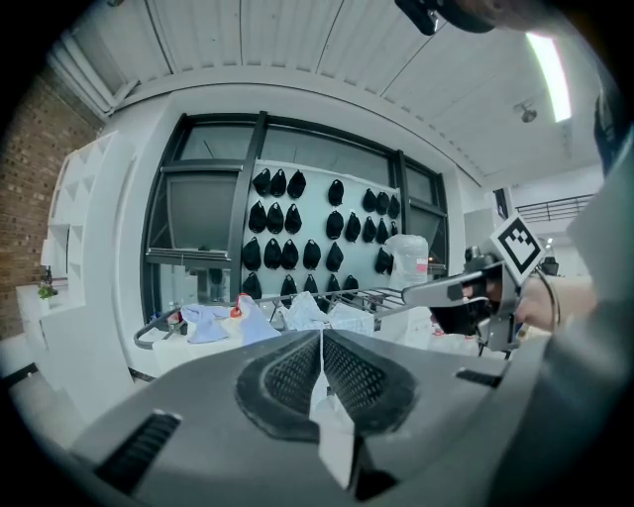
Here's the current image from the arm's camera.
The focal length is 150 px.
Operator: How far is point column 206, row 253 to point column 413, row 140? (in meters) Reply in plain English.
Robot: The 3D distance between point column 206, row 253 and point column 413, row 140 comes to 2.51 m.
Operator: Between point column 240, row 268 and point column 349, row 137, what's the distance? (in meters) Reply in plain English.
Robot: Measured point to point, point column 240, row 268 and point column 349, row 137 are 1.81 m apart.
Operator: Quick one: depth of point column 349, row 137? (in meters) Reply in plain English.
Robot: The depth of point column 349, row 137 is 1.46 m.
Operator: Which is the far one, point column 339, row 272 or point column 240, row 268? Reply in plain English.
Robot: Of point column 339, row 272 and point column 240, row 268, the more remote from the camera is point column 339, row 272.
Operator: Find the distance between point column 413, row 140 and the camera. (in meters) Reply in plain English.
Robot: Point column 413, row 140 has a depth from the camera of 1.38 m.
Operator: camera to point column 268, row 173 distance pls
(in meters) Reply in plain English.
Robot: From where the picture was taken, point column 268, row 173 is about 1.21 m away.
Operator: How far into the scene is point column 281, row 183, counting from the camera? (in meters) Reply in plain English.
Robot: From the viewpoint of this photo, point column 281, row 183 is 1.24 m away.
